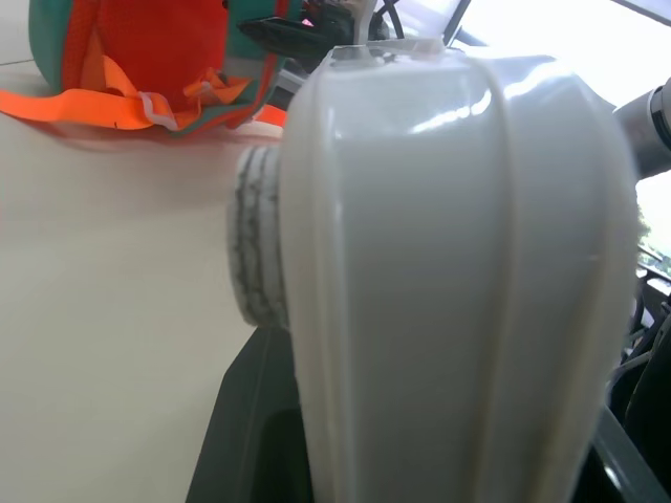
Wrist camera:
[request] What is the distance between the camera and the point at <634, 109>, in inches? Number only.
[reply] 13.5
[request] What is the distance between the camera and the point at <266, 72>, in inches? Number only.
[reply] 12.4
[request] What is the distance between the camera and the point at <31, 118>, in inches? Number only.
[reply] 9.7
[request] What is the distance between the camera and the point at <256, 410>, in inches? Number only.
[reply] 2.3
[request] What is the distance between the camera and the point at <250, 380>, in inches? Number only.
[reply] 2.5
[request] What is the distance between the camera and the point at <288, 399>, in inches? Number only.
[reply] 2.4
